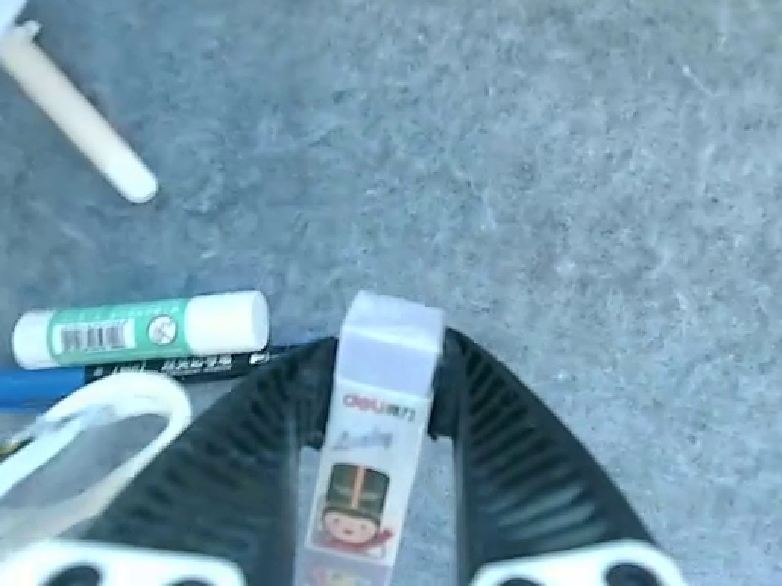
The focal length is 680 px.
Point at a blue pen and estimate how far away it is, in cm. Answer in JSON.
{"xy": [34, 387], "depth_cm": 23.4}
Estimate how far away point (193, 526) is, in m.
0.081
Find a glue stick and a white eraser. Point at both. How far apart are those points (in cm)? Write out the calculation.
Glue stick: at (140, 330), depth ~ 22.2 cm
White eraser: at (372, 427), depth ~ 12.1 cm
Difference in the image plane ~ 8.2 cm
Depth difference = 22.2 - 12.1 = 10.1 cm
Straight-line distance = sqrt(difference in the image plane**2 + depth difference**2) = sqrt(8.2**2 + 10.1**2) = 13.0 cm
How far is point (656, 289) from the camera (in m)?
0.224
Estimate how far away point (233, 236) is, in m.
0.232
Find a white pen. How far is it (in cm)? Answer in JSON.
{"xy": [75, 113], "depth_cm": 21.7}
